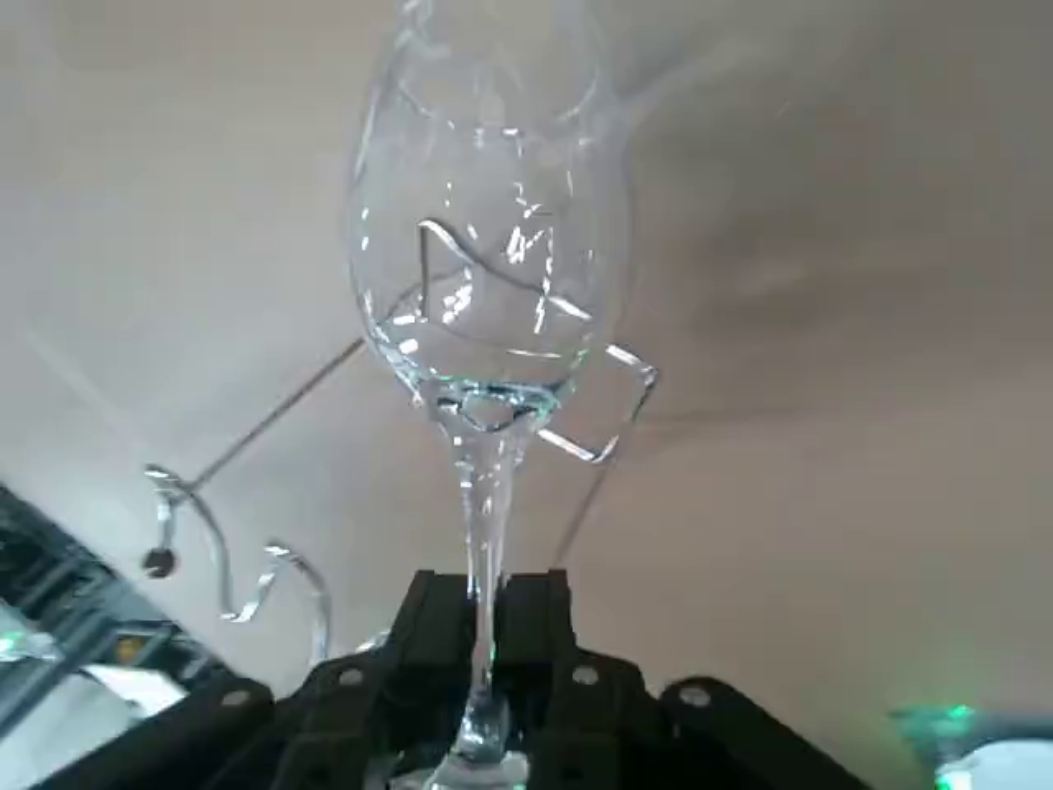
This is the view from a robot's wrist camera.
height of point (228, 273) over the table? 0.000 m
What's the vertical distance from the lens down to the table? 0.347 m
